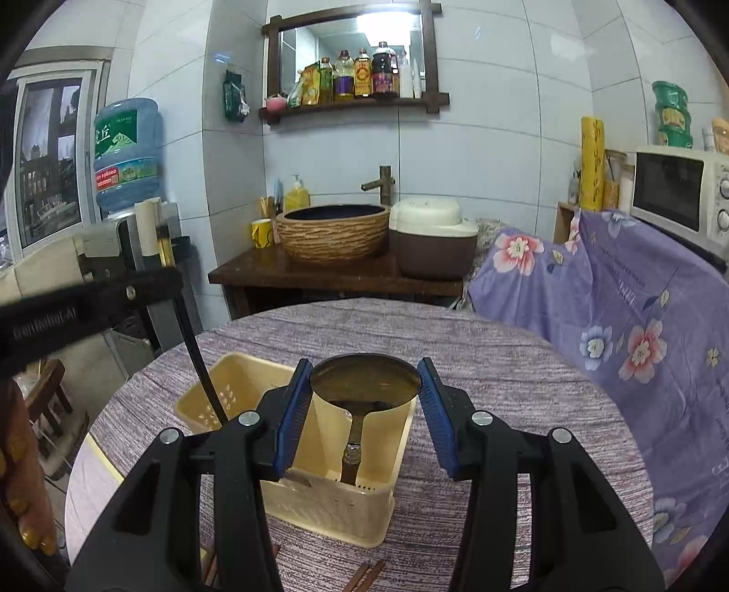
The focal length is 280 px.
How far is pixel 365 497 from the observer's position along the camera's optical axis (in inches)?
4.08

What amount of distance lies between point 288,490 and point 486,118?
121.3cm

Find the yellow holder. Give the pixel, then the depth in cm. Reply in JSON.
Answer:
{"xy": [319, 497], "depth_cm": 12.3}

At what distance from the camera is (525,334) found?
44.2 cm

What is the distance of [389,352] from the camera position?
1.438ft

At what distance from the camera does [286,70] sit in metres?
0.91

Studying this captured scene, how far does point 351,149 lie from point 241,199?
48.4 centimetres

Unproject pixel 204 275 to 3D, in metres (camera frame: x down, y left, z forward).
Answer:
(-0.068, 0.596, 0.916)

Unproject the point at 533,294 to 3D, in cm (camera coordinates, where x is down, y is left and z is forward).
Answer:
(0.1, -42.3, 61.6)

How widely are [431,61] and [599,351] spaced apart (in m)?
1.16

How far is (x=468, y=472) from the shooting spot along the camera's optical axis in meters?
0.06

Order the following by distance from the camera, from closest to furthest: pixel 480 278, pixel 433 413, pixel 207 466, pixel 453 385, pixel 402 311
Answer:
pixel 207 466 → pixel 433 413 → pixel 453 385 → pixel 402 311 → pixel 480 278

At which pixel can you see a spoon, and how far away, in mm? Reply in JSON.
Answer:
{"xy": [365, 387], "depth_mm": 106}

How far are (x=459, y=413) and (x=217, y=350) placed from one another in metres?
0.47

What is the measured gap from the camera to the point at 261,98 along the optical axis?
96.2 centimetres

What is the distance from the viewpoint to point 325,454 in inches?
8.59

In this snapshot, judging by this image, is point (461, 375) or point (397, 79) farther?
point (397, 79)

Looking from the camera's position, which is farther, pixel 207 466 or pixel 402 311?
pixel 402 311

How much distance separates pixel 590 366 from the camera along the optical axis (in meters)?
0.58
